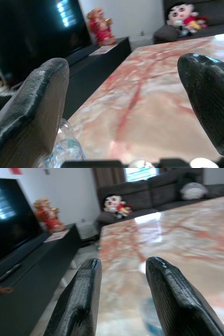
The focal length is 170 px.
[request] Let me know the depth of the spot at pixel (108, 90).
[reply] 52.2 centimetres
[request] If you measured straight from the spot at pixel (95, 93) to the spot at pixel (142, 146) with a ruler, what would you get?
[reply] 26.7 centimetres
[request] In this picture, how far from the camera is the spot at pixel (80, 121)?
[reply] 41.5 centimetres
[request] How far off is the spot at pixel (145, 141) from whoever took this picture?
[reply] 30.4 centimetres
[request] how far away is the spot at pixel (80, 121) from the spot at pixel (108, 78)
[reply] 23.4 centimetres
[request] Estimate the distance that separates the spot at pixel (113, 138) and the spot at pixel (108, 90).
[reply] 21.0 centimetres
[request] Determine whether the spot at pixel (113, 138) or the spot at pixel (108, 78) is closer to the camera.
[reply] the spot at pixel (113, 138)
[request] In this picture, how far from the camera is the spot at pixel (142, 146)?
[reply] 29.5 centimetres
